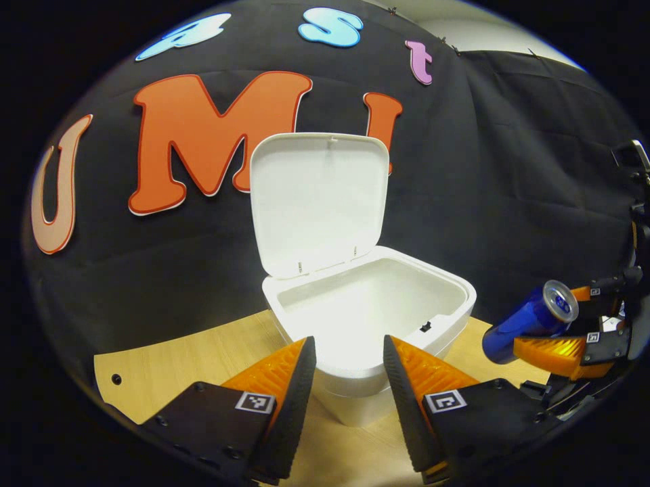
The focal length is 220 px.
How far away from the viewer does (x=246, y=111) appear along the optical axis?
12.76 inches

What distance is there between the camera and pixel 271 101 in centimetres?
33.5

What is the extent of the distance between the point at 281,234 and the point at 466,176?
2.282 feet

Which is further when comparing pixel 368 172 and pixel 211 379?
pixel 211 379

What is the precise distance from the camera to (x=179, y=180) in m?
0.317

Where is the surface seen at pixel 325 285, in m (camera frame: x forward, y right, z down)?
(0.312, 0.000, 0.070)

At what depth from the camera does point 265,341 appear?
1.560 feet

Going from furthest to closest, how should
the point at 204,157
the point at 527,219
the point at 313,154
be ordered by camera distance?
the point at 527,219 > the point at 204,157 > the point at 313,154

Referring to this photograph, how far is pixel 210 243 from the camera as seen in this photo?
401 millimetres

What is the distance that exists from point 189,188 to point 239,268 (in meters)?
0.226

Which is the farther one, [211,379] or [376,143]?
[211,379]

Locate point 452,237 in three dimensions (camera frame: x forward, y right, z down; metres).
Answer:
(0.684, 0.458, -0.029)

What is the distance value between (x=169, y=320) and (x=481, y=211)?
1.021 metres

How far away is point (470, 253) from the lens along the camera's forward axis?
2.202 ft

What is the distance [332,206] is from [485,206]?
0.657 m

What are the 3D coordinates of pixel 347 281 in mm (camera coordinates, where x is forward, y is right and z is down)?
(336, 34, 67)

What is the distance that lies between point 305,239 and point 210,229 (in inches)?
9.34

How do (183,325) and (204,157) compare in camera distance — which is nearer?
(204,157)

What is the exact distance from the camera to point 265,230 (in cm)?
24.0

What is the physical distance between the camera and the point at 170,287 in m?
0.376

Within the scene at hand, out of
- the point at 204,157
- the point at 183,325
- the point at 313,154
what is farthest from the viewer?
the point at 183,325

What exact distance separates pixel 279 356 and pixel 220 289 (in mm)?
407

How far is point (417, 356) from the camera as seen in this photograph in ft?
0.329
